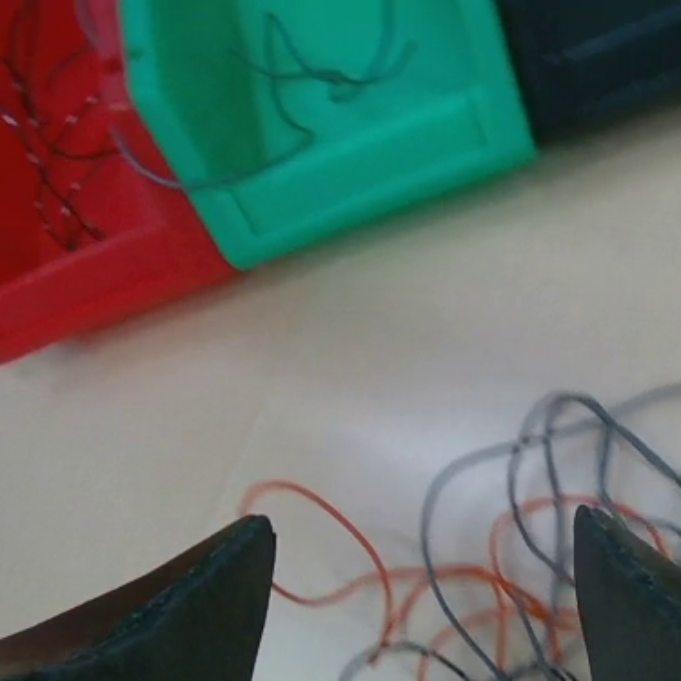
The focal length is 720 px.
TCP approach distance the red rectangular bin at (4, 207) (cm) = 20
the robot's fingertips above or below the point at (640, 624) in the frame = above
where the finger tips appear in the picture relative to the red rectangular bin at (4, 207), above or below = below
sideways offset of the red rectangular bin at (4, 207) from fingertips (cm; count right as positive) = -19
